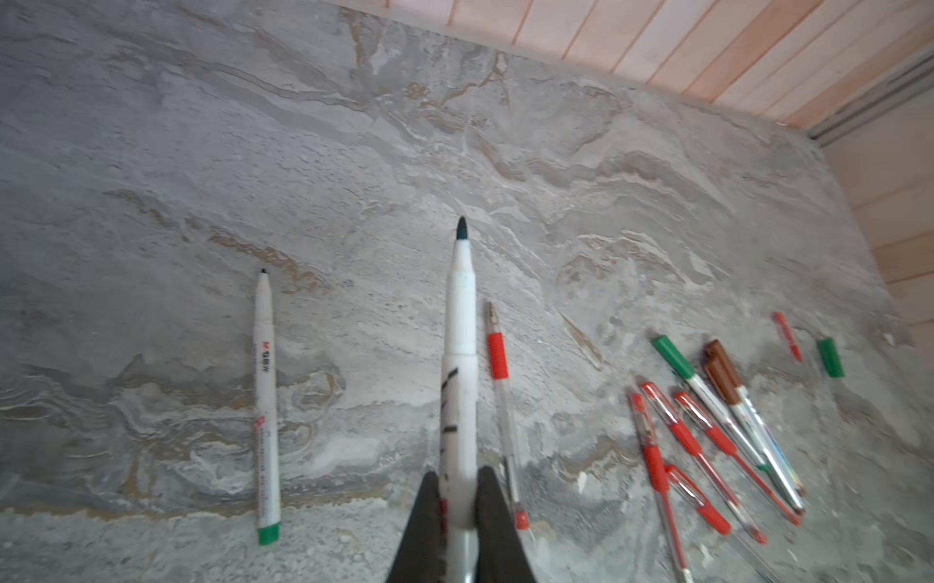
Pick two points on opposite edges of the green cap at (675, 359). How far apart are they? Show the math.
Real span ~ 4.3 cm
Edge pixels: (657, 337), (690, 377)
Span in the image = sqrt((690 - 657)**2 + (377 - 337)**2) = 52 px
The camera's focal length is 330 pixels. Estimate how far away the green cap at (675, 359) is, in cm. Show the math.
Depth = focal length * real span / span in the image = 330 * 4.3 / 52 = 27.3 cm
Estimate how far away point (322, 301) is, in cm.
20.2
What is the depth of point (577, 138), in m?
0.333
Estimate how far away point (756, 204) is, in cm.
41.9
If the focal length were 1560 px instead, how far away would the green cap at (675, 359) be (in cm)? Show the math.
Depth = focal length * real span / span in the image = 1560 * 4.3 / 52 = 129.0 cm
